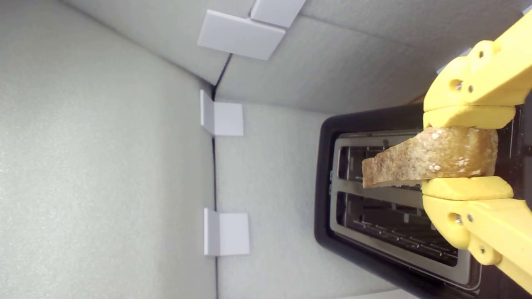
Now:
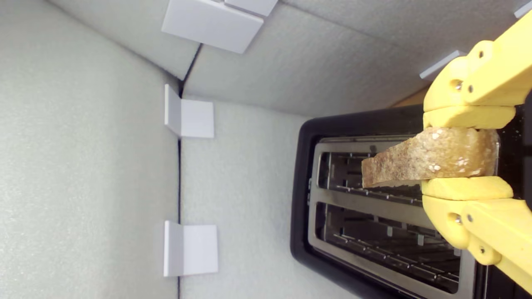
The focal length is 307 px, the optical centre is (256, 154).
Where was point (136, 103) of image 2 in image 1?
[177, 107]
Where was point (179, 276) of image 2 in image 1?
[217, 256]
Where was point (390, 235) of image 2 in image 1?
[406, 221]
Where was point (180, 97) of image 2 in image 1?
[213, 100]
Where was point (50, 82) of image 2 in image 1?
[111, 93]
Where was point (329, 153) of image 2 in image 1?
[348, 148]
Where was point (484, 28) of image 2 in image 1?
[494, 27]
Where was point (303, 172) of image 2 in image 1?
[324, 165]
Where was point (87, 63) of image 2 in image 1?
[138, 76]
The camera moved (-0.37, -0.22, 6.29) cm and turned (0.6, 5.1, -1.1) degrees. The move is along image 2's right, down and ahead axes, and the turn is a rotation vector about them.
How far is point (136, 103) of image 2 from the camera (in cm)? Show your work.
In image 1: (177, 107)
Lens distortion: small
Without the rotation = (177, 107) rotated by (-0.6, -5.1, 1.1) degrees = (148, 107)
Disparity in x = 148 - 136 = 12 px
Pixels from centre = 148 - 256 = -108 px
Depth = (focal length * move right - pixels from centre * move ahead) / disparity = (307 * (-0.37) - (-108) * 6.29) / 12 = (-113.59 - (-679.32)) / 12 = 565.73 / 12 = 47.1 cm
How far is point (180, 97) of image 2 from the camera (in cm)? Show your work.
In image 1: (213, 100)
Lens distortion: small
Without the rotation = (213, 100) rotated by (-0.6, -5.1, 1.1) degrees = (186, 101)
Disparity in x = 186 - 180 = 6 px, too small to triangulate
Depth by eye ~ 61.4 cm
